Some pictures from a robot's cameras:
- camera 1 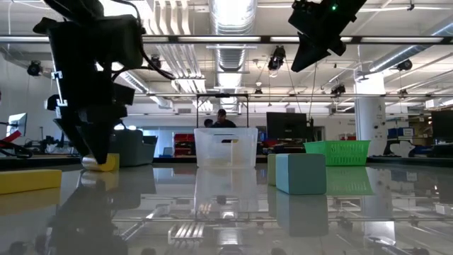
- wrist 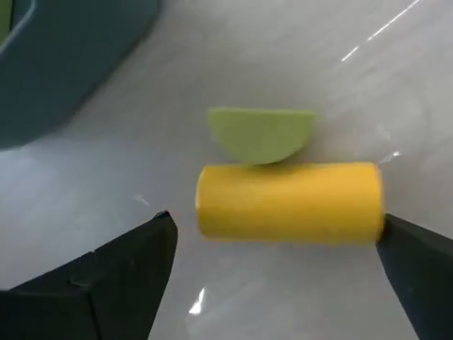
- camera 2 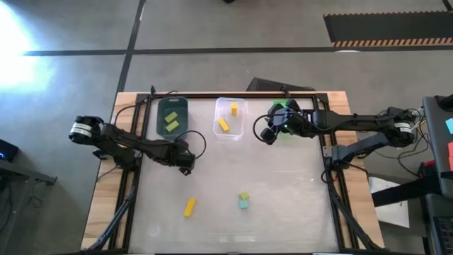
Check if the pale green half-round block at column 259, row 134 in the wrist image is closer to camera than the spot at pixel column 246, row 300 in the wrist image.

yes

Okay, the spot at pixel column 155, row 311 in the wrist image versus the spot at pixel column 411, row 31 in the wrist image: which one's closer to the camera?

the spot at pixel column 155, row 311 in the wrist image

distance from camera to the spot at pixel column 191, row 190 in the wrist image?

approx. 0.144 metres

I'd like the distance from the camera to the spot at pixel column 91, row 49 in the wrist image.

approx. 0.109 metres

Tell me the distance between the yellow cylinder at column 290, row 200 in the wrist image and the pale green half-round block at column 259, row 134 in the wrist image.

approx. 0.026 metres

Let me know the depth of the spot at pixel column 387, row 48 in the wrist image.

approx. 0.122 metres

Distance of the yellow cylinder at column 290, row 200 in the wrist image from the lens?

approx. 0.105 metres

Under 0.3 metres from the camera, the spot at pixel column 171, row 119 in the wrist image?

yes

